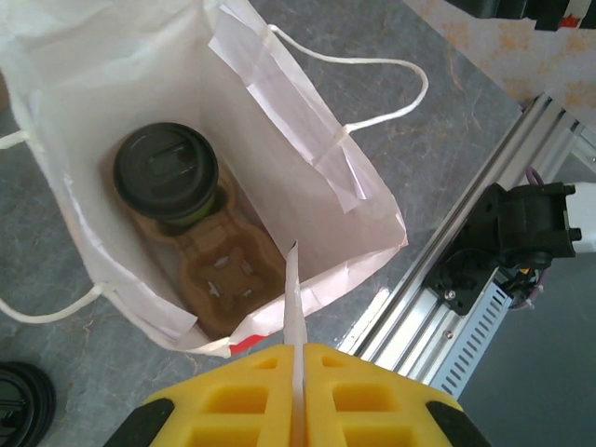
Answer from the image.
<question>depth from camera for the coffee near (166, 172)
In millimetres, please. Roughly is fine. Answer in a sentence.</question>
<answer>It's about 309 millimeters away.</answer>
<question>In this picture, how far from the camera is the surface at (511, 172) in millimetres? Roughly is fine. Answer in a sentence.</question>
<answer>Its depth is about 553 millimeters.</answer>
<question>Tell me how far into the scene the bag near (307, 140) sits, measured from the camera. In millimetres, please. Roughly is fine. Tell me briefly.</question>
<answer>Roughly 233 millimeters.</answer>
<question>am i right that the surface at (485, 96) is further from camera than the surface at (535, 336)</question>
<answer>Yes</answer>
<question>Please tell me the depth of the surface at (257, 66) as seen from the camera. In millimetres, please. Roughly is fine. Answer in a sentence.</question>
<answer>That's 230 millimeters.</answer>
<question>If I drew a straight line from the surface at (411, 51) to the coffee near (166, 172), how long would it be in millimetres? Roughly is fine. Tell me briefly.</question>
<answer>About 457 millimeters apart.</answer>
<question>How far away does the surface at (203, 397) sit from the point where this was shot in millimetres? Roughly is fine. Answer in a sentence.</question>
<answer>It's about 64 millimeters away.</answer>
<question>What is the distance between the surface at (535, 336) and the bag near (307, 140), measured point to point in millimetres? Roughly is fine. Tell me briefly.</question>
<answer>Approximately 469 millimeters.</answer>
